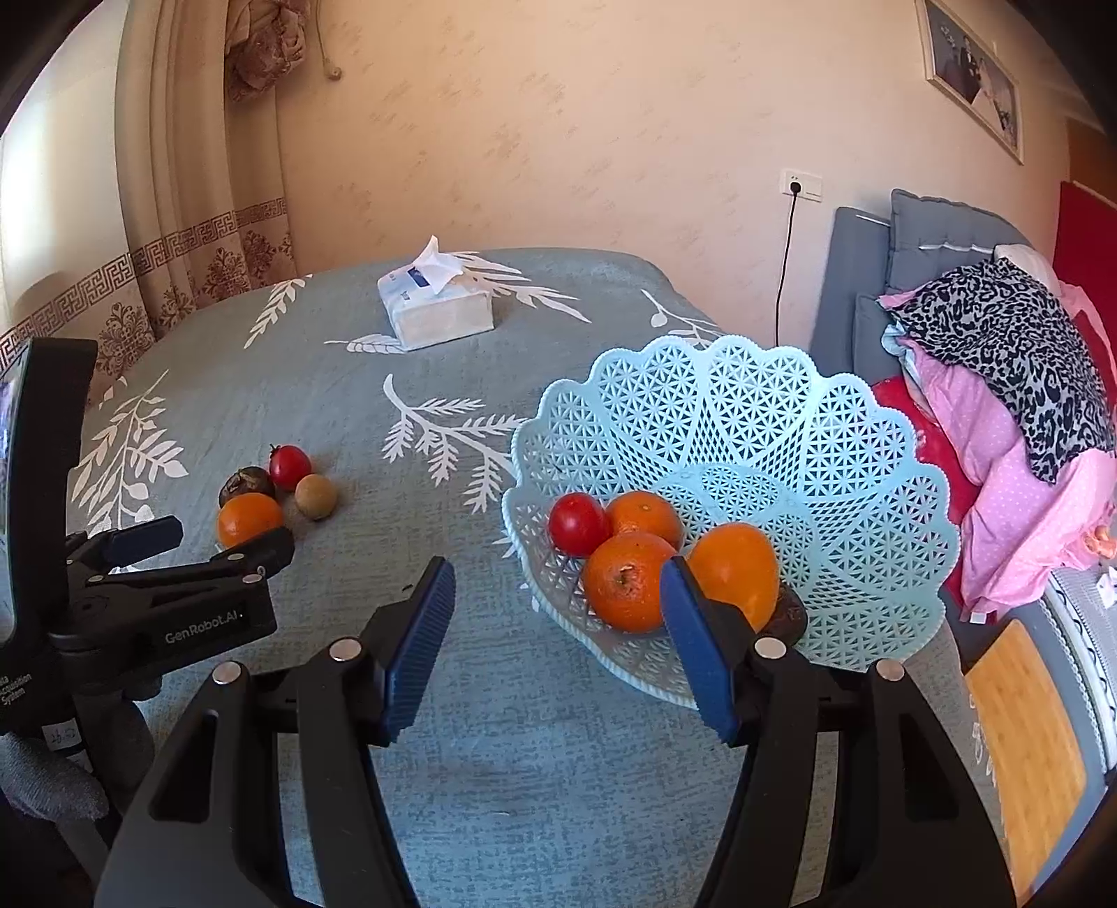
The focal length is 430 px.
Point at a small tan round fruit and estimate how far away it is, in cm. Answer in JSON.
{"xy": [315, 496], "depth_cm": 21.6}
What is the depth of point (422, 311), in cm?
35.6
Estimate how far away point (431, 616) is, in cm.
9.4
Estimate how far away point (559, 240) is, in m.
1.085
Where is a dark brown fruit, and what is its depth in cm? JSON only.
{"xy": [250, 477], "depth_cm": 21.8}
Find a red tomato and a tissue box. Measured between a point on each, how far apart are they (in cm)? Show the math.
Red tomato: at (579, 524), depth ≈ 17.1 cm
Tissue box: at (459, 310), depth ≈ 37.1 cm
Offset across the image ≈ 18.9 cm
Depth offset = 37.1 − 17.1 = 20.0 cm
Total distance = √(offset across the image² + depth offset²) = √(18.9² + 20.0²) = 27.5 cm
